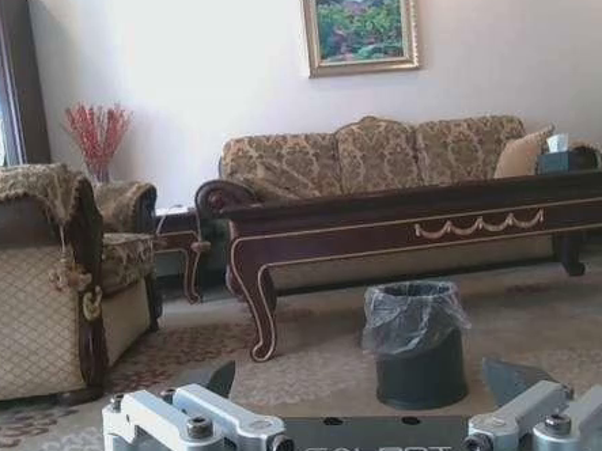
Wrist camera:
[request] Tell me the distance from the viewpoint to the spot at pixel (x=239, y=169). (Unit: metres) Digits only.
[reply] 3.46
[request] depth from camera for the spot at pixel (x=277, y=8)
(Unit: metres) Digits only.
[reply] 3.78
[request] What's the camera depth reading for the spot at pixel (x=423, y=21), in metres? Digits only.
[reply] 3.84
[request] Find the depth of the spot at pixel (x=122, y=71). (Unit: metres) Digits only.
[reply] 3.73
